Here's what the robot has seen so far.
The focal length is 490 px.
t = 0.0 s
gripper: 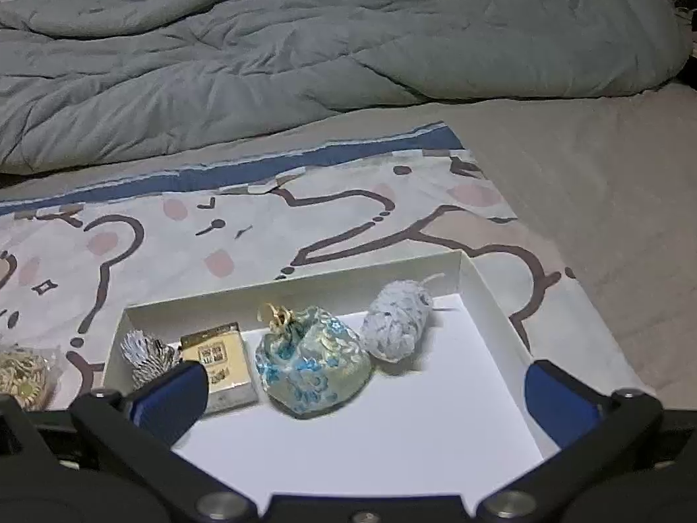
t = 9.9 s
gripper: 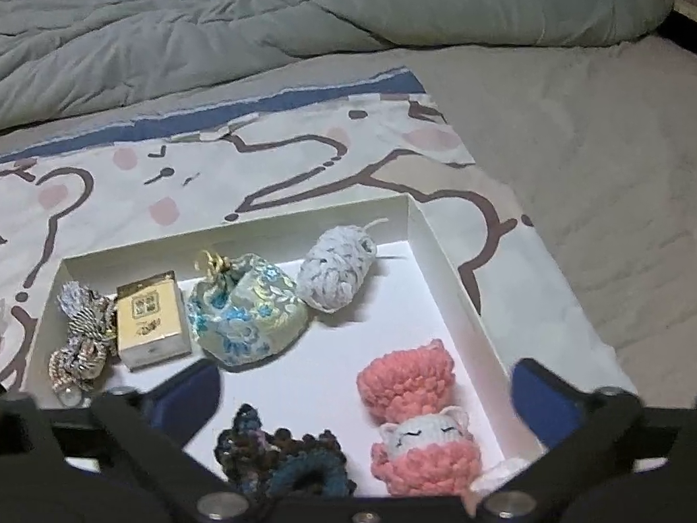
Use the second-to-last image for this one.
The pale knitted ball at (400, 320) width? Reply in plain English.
I'd put it at 4.9 cm.
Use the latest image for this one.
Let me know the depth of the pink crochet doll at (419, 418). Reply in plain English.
26.4 cm, roughly.
